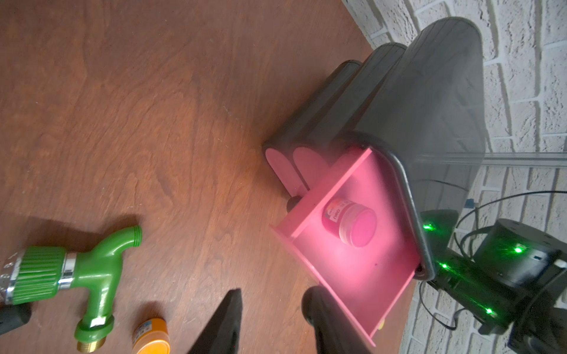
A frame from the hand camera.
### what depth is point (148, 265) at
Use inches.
8.6 in or so.

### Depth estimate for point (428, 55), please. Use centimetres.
The depth is 18.3 cm.

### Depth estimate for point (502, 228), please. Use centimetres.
That's 25.3 cm.

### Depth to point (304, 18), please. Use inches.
Roughly 11.9 in.

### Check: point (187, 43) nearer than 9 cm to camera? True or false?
false

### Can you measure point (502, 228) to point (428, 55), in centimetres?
Around 23.2 cm.

